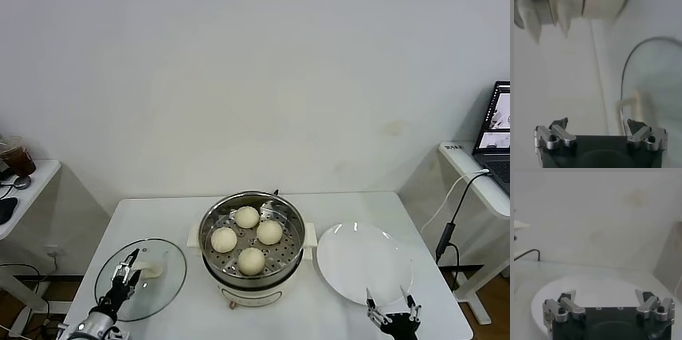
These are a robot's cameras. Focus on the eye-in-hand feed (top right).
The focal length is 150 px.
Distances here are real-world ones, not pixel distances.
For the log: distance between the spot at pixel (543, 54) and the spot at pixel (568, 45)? About 10.2 centimetres
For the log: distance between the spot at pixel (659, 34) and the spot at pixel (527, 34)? About 52.8 centimetres
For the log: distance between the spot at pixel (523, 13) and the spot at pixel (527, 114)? About 41.5 centimetres
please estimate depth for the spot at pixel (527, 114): About 54.7 centimetres
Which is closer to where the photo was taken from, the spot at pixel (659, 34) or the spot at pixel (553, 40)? The spot at pixel (659, 34)
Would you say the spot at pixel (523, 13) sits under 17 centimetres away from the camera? No
